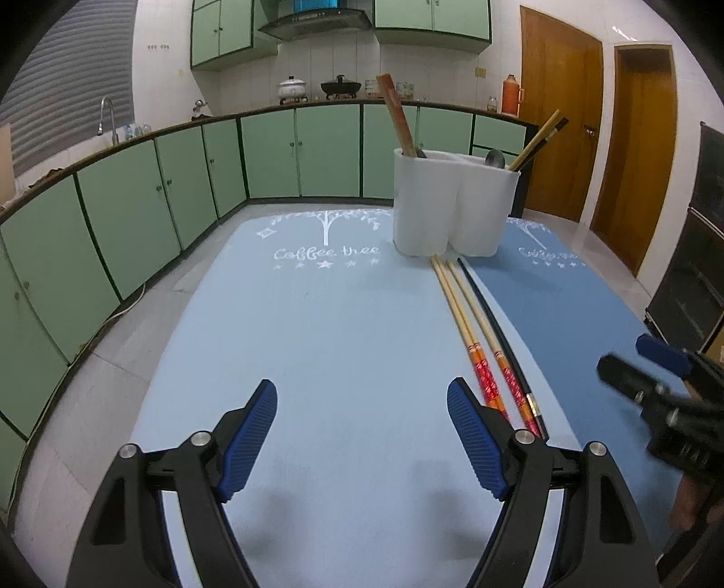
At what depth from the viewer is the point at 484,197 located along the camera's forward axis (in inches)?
11.11

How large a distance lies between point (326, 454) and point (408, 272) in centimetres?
21.0

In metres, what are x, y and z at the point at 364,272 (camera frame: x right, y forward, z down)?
(0.002, 0.302, -0.039)

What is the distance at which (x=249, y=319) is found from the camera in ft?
0.796

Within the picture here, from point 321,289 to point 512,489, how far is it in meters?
0.247

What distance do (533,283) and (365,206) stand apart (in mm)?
1755

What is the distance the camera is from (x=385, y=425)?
0.548 feet

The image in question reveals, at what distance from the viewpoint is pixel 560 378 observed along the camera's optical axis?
0.615 feet

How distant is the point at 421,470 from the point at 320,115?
6.485 feet

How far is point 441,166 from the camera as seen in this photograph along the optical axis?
254 mm

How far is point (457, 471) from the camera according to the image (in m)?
0.140

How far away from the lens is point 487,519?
11.3 cm

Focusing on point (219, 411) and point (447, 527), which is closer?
point (447, 527)

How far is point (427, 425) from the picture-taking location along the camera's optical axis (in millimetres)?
166

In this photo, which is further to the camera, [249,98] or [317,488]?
[249,98]

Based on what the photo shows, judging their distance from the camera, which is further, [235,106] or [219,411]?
[235,106]

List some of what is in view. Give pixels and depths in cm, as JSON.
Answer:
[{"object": "white two-compartment utensil holder", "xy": [453, 204], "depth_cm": 29.0}, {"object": "light blue mat", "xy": [317, 339], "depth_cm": 22.5}]

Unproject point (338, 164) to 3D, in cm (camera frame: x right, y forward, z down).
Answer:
(-17.0, 174.5, -99.3)
